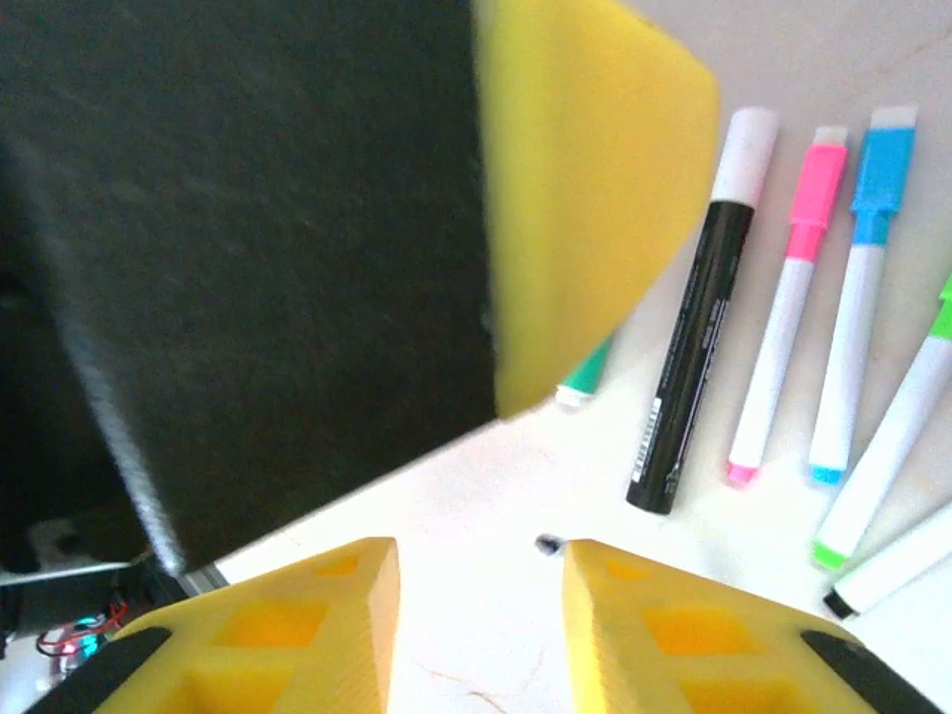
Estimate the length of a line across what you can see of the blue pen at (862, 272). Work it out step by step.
Actual size ~ 11.3 cm
Edge pixels: (821, 480), (896, 107)
Apparent size = sqrt((896 - 821)**2 + (480 - 107)**2) = 380 px
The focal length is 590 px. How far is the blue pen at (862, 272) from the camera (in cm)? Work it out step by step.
Depth = focal length * actual size / apparent size = 590 * 11.3 / 380 = 17.5 cm
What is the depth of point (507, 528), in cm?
23.9
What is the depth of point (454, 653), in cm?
24.8
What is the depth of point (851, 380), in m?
0.172
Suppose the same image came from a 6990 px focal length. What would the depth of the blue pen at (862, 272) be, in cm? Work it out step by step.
Depth = focal length * actual size / apparent size = 6990 * 11.3 / 380 = 207.9 cm
